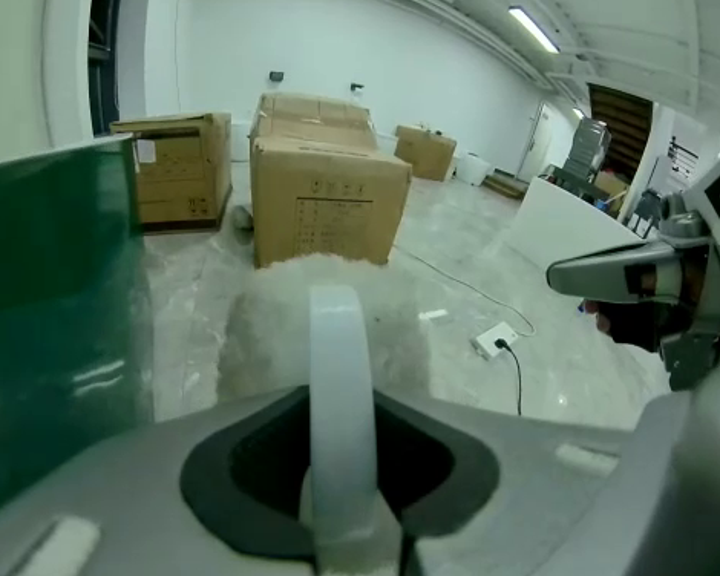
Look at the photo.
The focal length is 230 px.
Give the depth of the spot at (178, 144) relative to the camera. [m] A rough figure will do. 0.64
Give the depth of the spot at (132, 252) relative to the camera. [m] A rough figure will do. 0.35
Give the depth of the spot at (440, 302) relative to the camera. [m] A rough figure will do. 0.92
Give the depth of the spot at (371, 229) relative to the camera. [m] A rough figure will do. 0.86
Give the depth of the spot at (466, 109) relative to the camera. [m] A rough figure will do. 3.15
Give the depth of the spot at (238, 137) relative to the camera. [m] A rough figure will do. 1.87
